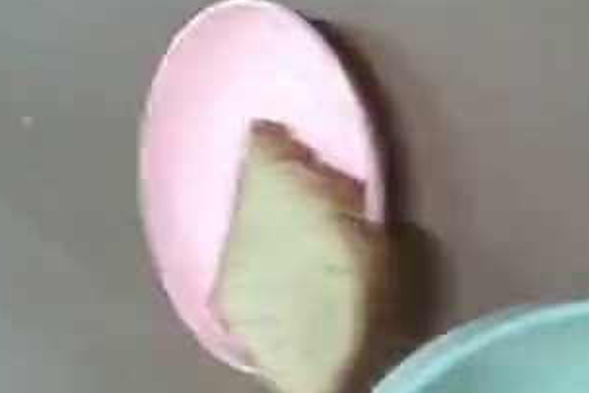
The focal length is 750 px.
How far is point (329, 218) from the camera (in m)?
0.331
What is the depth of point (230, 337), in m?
0.454
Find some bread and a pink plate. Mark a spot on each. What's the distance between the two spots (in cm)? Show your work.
Bread: pixel (296, 283), depth ≈ 35.5 cm
Pink plate: pixel (247, 61), depth ≈ 40.0 cm
Difference across the image ≈ 12.4 cm
Depth difference = 40.0 - 35.5 = 4.5 cm
Straight-line distance = √(difference across the image² + depth difference²) = √(12.4² + 4.5²) = 13.2 cm
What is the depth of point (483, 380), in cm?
16.7
